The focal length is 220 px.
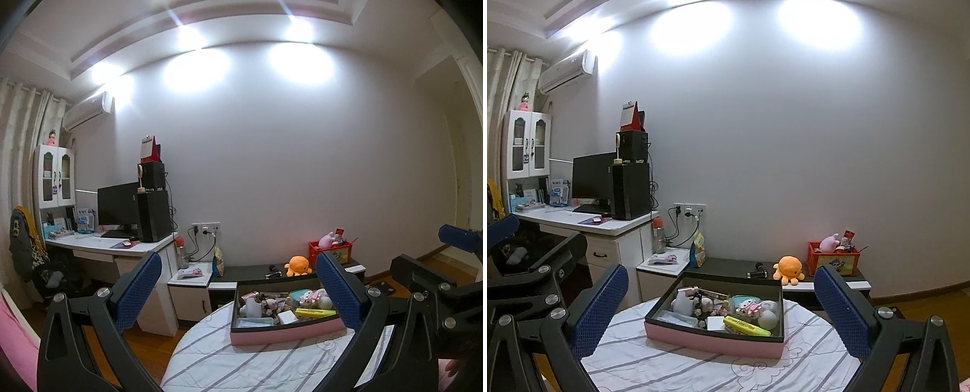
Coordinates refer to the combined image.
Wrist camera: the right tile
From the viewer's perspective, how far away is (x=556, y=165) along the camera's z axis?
1.813 m

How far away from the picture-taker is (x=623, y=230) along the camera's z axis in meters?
1.151

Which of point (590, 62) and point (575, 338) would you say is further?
point (590, 62)

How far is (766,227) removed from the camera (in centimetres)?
146.5

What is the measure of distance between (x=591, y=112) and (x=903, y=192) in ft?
8.717

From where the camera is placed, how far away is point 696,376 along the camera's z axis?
0.930 ft

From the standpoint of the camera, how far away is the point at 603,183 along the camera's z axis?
4.844 feet

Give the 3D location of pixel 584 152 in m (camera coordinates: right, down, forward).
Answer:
(-1.321, -0.410, 1.706)

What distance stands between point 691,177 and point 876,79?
155.1 centimetres

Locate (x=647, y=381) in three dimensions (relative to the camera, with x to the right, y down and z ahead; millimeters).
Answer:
(-133, 309, 255)

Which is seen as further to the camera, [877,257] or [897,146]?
[877,257]

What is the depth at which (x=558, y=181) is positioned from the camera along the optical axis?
178.5 centimetres

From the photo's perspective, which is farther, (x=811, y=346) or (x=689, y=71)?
(x=689, y=71)

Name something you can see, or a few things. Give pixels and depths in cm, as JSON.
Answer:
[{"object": "striped worktop", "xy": [687, 381], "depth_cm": 27.1}]

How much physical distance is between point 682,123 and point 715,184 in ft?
1.627

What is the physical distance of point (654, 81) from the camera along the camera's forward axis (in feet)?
4.905

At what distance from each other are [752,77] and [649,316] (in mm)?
1478

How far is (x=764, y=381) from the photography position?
273 millimetres
